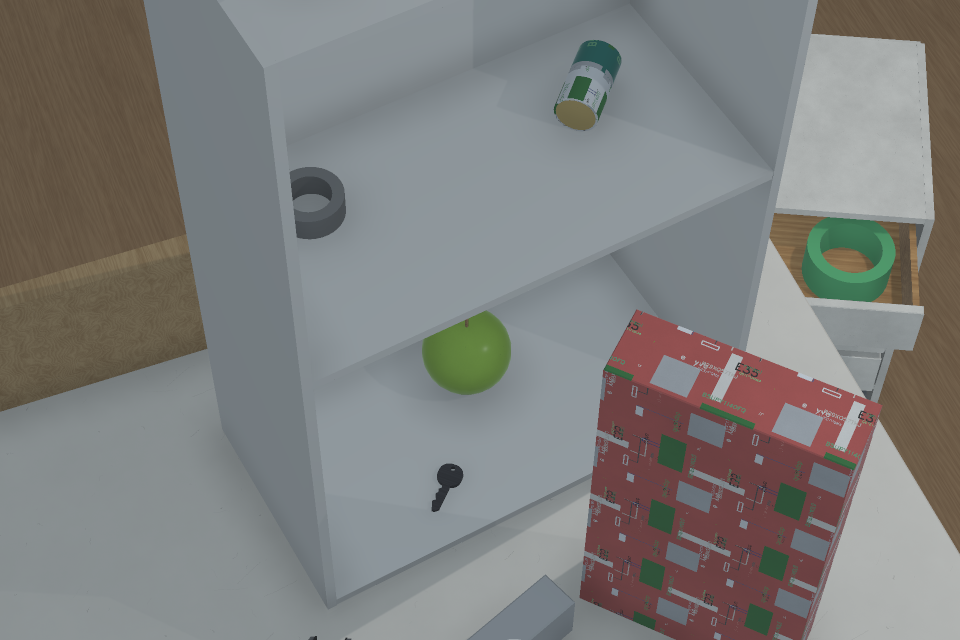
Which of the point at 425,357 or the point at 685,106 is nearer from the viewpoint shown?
the point at 685,106

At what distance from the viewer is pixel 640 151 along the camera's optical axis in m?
1.398

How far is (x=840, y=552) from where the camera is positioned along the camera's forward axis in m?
1.562

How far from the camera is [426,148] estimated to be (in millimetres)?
1398

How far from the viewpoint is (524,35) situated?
1.446 meters

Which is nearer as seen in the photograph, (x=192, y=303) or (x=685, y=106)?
(x=685, y=106)

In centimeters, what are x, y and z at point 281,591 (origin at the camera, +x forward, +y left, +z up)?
(153.8, 15.6, -21.3)

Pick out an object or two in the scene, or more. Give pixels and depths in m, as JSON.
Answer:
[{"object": "battery", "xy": [587, 85], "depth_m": 1.390}, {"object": "key", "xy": [446, 483], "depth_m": 1.583}]

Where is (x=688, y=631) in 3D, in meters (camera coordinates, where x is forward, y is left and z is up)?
(1.496, -0.159, -0.238)

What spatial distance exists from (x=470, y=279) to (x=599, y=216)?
105 millimetres

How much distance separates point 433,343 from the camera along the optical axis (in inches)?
62.92

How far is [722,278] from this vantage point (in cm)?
153.7

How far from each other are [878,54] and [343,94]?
4.230 feet

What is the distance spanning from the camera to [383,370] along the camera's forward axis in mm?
1651

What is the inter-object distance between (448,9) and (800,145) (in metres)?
1.121

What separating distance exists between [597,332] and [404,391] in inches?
6.89

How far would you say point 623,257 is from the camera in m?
1.701

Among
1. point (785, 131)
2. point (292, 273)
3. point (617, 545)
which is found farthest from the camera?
point (617, 545)
